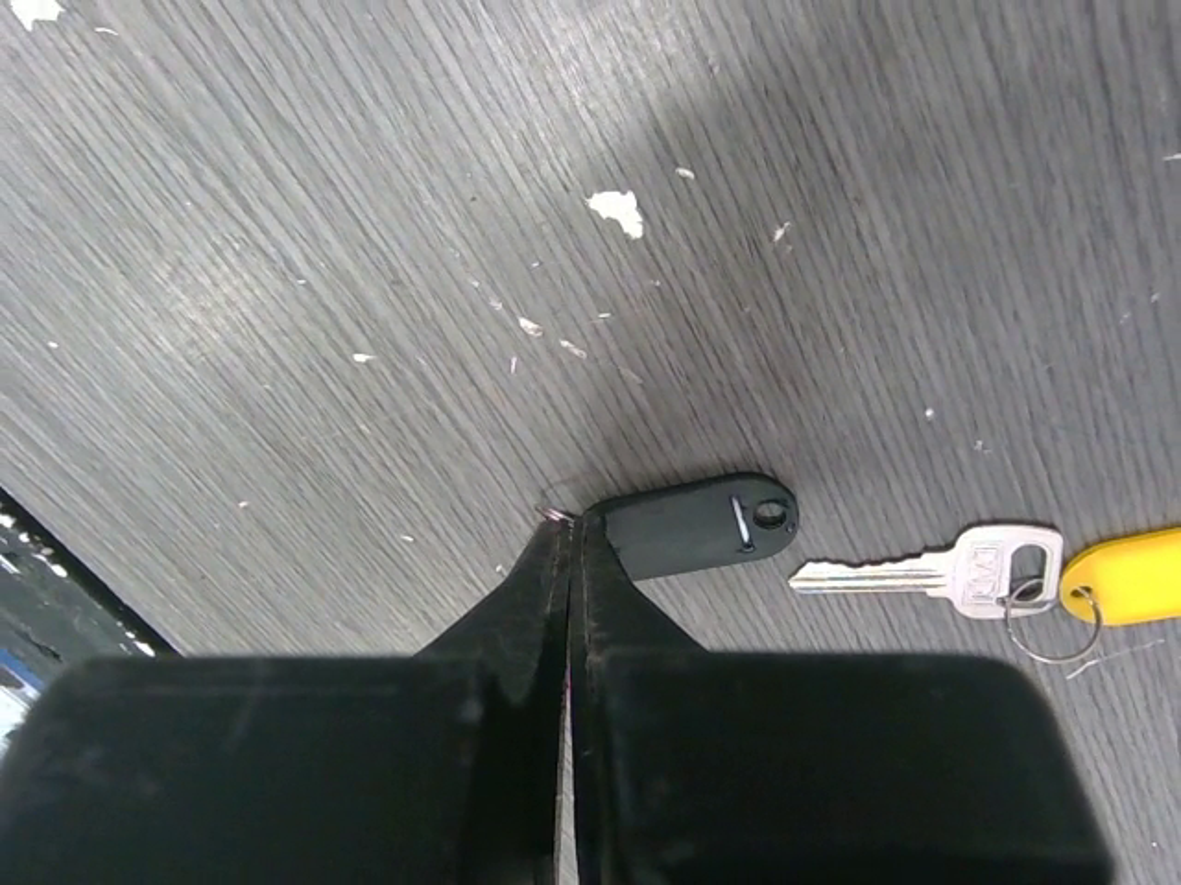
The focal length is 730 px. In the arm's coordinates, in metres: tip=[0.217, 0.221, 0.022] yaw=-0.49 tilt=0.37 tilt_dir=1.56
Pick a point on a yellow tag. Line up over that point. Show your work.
Yellow tag: at (1130, 572)
Where the gripper would land: (581, 500)
Offset right in the picture: about 0.110 m
Offset up in the picture: about 0.000 m
Picture right, in the arm's axes = (cos(yaw), sin(yaw)) = (cos(-0.49), sin(-0.49)) = (0.882, -0.471)
Picture up, in the arm's axes = (-sin(yaw), cos(yaw)) = (0.471, 0.882)
Move = offset right * picture right + offset up * picture up = 0.110 * (0.882, -0.471) + 0.000 * (0.471, 0.882) = (0.097, -0.052) m
New position = tip + move = (0.217, 0.221) + (0.097, -0.052) = (0.314, 0.169) m
Length of the move = sqrt(0.097^2 + (-0.052)^2) = 0.110 m
Lined up before moving (within 0.02 m)? 0.110 >= 0.02, so no
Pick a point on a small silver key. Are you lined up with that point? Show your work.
Small silver key: at (969, 572)
Where the gripper would land: (581, 500)
Offset right in the picture: about 0.083 m
Offset up in the picture: about -0.007 m
Picture right, in the arm's axes = (cos(yaw), sin(yaw)) = (cos(-0.49), sin(-0.49)) = (0.882, -0.471)
Picture up, in the arm's axes = (-sin(yaw), cos(yaw)) = (0.471, 0.882)
Move = offset right * picture right + offset up * picture up = 0.083 * (0.882, -0.471) + (-0.007) * (0.471, 0.882) = (0.070, -0.045) m
New position = tip + move = (0.217, 0.221) + (0.070, -0.045) = (0.287, 0.176) m
Length of the move = sqrt(0.070^2 + (-0.045)^2) = 0.083 m
Lined up (within 0.02 m)? 0.083 >= 0.02, so no
